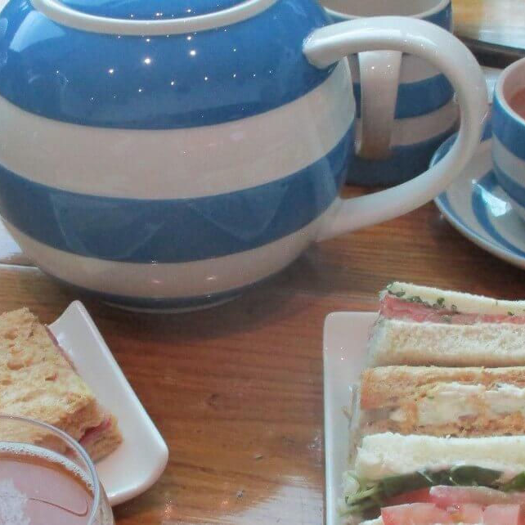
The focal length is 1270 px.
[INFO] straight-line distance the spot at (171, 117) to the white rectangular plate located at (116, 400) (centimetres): 11.8
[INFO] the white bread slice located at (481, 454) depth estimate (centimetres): 46.6
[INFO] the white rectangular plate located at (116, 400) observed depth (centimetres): 51.9
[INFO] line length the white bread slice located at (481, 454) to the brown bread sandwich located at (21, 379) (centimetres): 18.3
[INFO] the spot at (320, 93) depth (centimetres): 52.0
